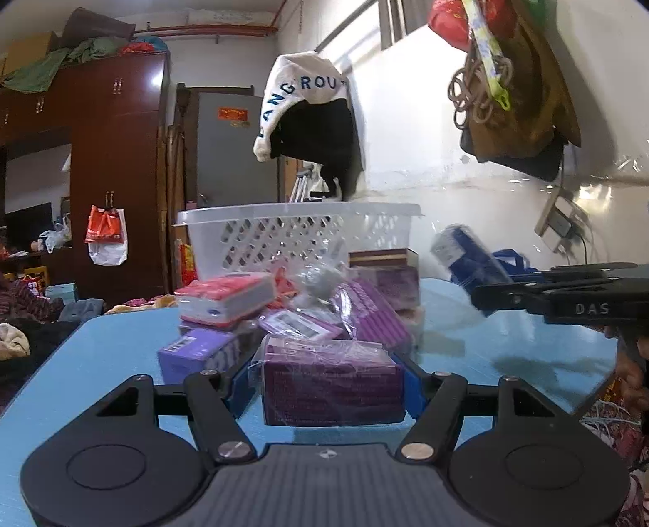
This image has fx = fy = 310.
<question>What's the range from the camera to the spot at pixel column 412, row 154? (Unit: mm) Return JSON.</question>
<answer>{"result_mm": 1108}</answer>
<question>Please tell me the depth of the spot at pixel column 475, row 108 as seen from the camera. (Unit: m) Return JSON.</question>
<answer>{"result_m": 0.537}</answer>
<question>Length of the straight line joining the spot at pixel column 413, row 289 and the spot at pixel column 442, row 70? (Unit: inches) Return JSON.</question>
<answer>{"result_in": 39.1}</answer>
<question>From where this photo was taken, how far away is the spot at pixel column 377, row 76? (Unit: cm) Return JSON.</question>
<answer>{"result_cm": 123.6}</answer>
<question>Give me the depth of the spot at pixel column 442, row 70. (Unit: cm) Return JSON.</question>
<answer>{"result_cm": 88.0}</answer>
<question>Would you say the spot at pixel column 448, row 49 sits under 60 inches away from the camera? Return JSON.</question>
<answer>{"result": true}</answer>
